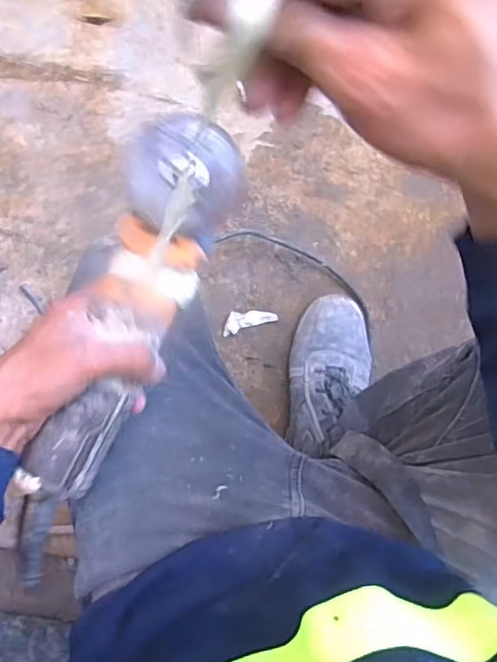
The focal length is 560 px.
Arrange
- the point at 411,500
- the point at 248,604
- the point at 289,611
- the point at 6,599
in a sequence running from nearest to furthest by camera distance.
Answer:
the point at 289,611 → the point at 248,604 → the point at 411,500 → the point at 6,599

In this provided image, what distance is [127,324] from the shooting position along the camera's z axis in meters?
0.40

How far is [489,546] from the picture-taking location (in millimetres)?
420

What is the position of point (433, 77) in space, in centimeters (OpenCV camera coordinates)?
(6.3, -8.6, 18.8)

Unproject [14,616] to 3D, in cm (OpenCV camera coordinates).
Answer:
(-31.6, 38.6, 76.3)

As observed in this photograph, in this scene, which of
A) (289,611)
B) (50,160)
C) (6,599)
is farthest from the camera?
(6,599)

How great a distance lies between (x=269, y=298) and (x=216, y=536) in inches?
15.67

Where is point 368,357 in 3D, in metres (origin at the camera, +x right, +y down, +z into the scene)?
(0.166, 0.036, 0.773)

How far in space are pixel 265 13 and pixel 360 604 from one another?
0.29 m

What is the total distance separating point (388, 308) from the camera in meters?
0.82

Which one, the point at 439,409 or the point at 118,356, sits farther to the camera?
the point at 439,409

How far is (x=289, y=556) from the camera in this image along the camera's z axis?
0.40 metres

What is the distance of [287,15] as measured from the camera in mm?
200

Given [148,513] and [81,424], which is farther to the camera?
[148,513]

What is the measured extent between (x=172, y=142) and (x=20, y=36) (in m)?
0.43

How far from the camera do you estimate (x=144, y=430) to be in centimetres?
48.6

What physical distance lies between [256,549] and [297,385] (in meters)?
0.34

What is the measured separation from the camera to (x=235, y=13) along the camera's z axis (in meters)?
0.20

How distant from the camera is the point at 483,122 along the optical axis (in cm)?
19.1

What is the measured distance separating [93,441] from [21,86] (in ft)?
1.66

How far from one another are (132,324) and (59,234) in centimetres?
39.7

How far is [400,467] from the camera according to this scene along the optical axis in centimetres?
45.0

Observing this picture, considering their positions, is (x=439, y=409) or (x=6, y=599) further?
(x=6, y=599)
